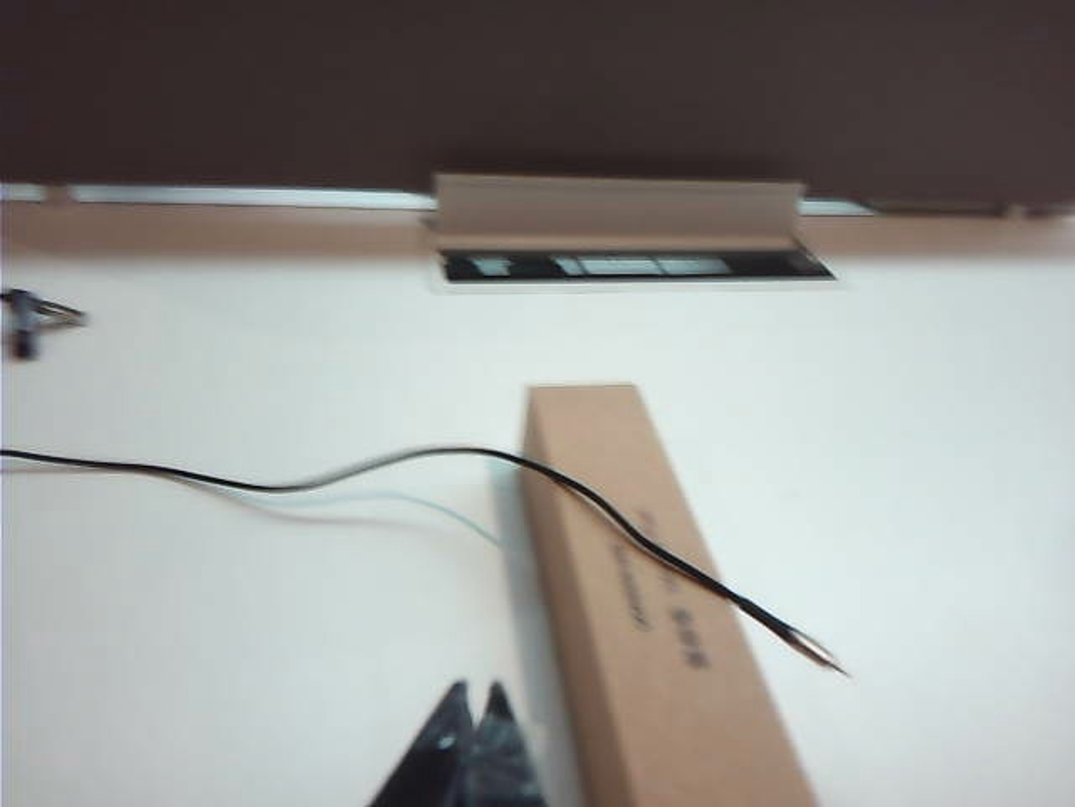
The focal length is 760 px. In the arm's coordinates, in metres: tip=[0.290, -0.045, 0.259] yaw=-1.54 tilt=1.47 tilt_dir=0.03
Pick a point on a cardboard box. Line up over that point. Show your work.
Cardboard box: pixel (647, 587)
Spot straight below the gripper: below the image
Error right in the image ~ 0.064 m
Error up in the image ~ 0.171 m
Image right, in the arm's axes = (cos(yaw), sin(yaw)) = (cos(-1.54), sin(-1.54)) = (0.031, -1.000)
Image up, in the arm's axes = (-sin(yaw), cos(yaw)) = (1.000, 0.031)
Move = error right * image right + error up * image up = 0.064 * (0.031, -1.000) + 0.171 * (1.000, 0.031) = (0.173, -0.059) m
Goal = tip + move = (0.290, -0.045) + (0.173, -0.059) = (0.463, -0.104) m
Length of the move = sqrt(0.173**2 + (-0.059)**2) = 0.183 m
Lined up before moving (within 0.02 m)? 0.183 >= 0.02, so no
